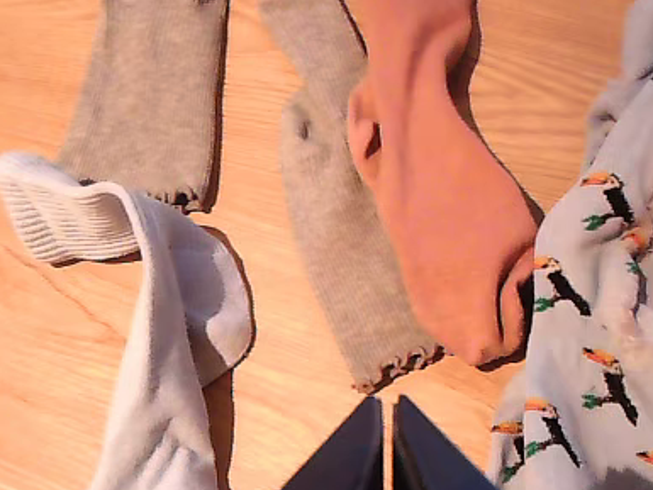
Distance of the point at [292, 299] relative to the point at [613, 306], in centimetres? About 15 cm.
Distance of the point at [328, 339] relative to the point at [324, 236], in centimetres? About 5 cm.
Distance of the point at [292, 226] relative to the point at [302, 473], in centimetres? About 28 cm.
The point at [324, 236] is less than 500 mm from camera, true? yes
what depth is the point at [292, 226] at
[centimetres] I'd estimate 37 cm.
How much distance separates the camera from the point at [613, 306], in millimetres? Somewhere near 287 mm.
